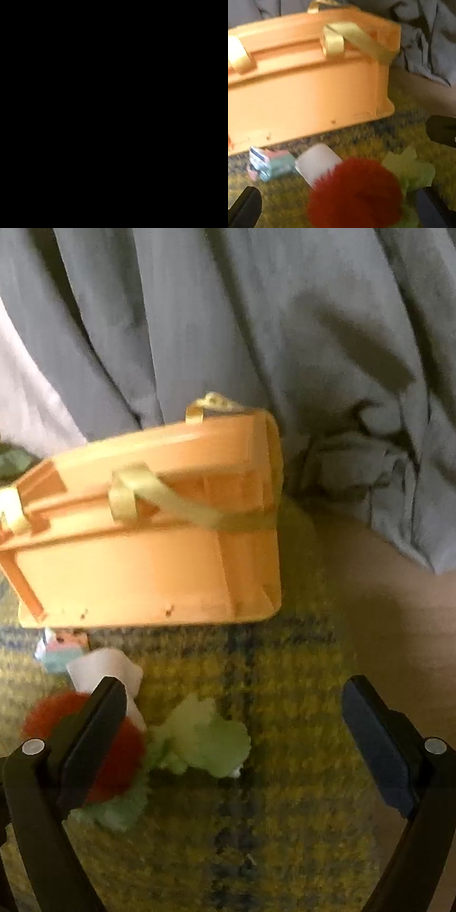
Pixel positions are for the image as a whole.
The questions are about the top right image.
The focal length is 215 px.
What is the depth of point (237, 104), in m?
0.242
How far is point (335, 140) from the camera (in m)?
0.292
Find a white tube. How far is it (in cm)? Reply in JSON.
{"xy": [318, 162], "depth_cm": 21.9}
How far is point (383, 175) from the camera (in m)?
0.161
